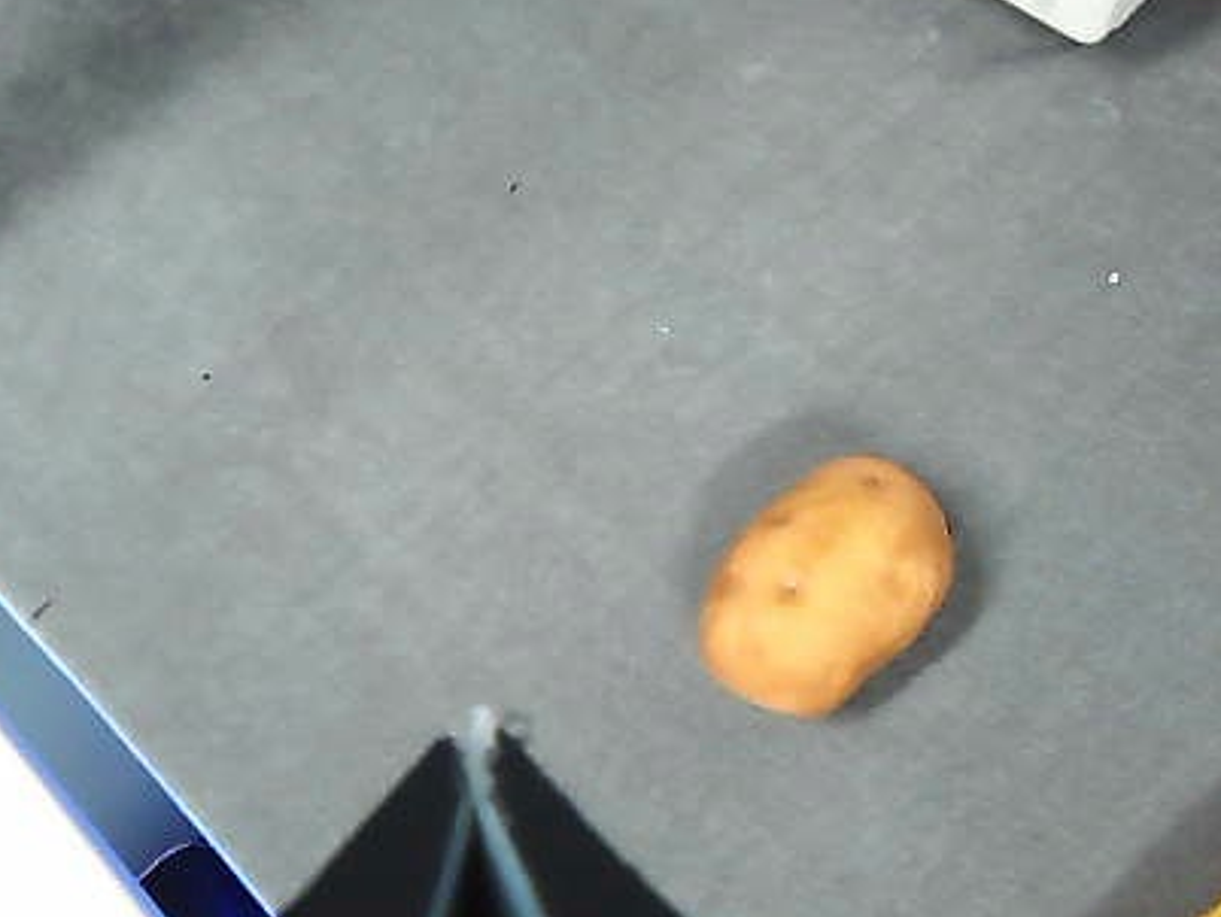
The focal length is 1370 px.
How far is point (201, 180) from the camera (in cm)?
57.5
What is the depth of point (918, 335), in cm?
50.2
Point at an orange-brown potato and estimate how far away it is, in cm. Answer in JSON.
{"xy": [836, 578], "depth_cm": 41.7}
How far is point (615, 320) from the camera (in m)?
0.524
